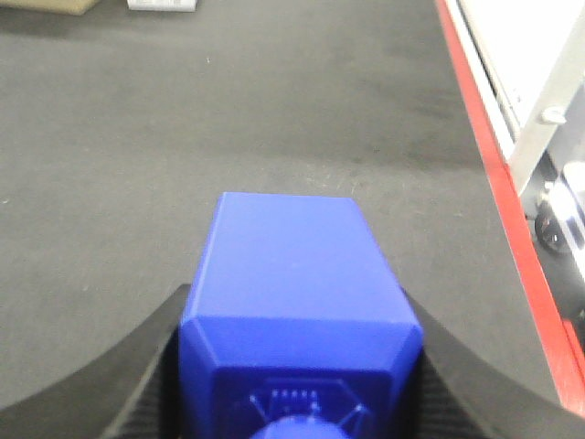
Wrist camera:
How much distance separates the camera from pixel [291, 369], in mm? The depth of pixel [291, 369] is 84 millimetres.
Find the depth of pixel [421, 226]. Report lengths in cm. Measured from the camera, pixel [421, 226] is 56.4 centimetres away.
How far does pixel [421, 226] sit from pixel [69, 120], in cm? The direct distance between pixel [69, 120] and pixel [421, 226] works out to 53.5 centimetres.
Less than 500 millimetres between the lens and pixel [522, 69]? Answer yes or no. No
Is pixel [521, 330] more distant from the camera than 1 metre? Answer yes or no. No
